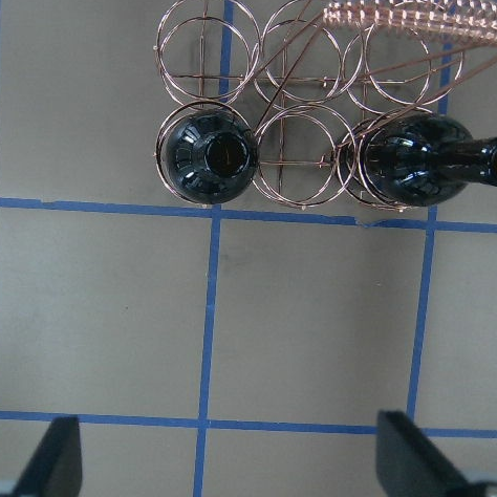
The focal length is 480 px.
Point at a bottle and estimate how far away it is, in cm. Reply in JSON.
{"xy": [211, 146], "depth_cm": 26.7}
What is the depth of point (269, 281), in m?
0.531
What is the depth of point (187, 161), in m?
0.348
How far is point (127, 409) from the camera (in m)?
0.543
